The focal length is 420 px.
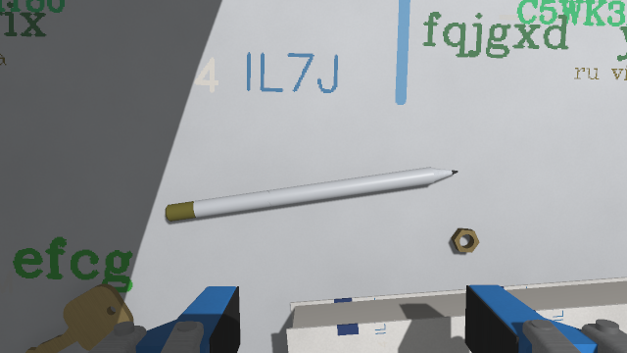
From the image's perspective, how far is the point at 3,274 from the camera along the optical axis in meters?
0.189

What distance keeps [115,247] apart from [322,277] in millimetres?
94

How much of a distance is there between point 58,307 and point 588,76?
0.844 ft

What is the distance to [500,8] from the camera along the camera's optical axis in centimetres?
18.0

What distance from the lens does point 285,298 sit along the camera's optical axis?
19.0cm

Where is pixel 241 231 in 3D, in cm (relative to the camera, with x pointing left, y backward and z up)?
(3.2, -18.7, -2.5)

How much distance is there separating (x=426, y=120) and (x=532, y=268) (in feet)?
0.270

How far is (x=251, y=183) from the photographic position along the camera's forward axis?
18.6 centimetres

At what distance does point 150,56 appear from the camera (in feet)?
0.597

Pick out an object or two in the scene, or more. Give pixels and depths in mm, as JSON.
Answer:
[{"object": "nut", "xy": [471, 242], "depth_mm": 184}, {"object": "pen", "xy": [306, 193], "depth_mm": 178}, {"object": "key", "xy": [88, 320], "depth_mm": 187}]

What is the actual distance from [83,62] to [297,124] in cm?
9.7

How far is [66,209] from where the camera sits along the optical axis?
18.7 centimetres

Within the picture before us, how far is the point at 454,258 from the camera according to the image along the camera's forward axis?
0.188 m

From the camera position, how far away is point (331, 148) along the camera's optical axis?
0.605ft

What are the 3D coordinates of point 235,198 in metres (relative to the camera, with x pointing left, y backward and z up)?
(0.033, -0.180, -0.009)
